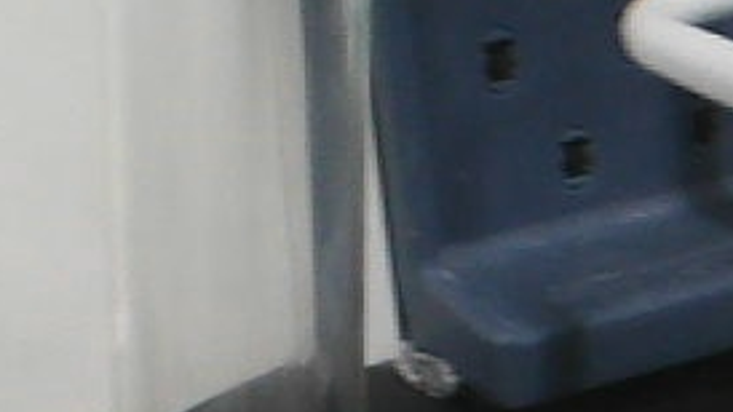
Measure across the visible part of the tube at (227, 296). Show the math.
Actual size ≈ 1.9 cm
Edges: (119, 296), (359, 296)
Size in pixels = 359 - 119 = 240 px
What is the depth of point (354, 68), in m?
0.10
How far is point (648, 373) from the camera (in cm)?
58.9
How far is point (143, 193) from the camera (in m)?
0.10
